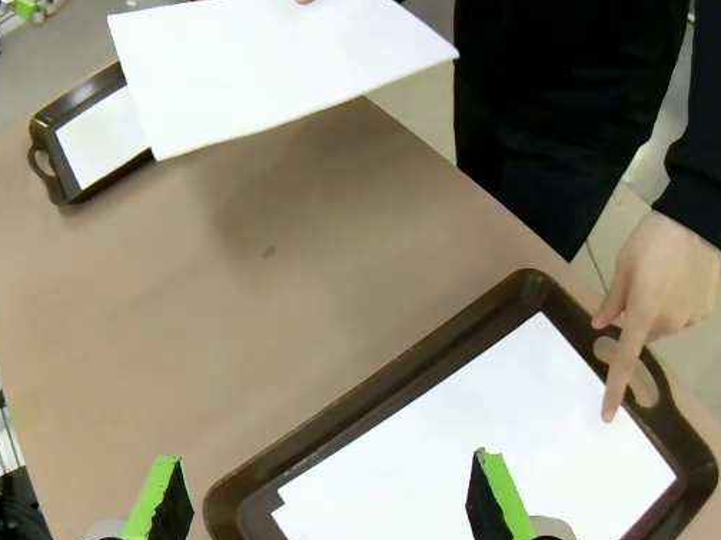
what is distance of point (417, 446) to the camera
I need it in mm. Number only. 428
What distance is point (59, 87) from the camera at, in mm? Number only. 2478
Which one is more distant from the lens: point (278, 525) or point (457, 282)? point (457, 282)
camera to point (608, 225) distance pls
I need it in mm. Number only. 1647
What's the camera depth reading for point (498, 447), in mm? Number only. 420
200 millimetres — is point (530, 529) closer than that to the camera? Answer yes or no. Yes
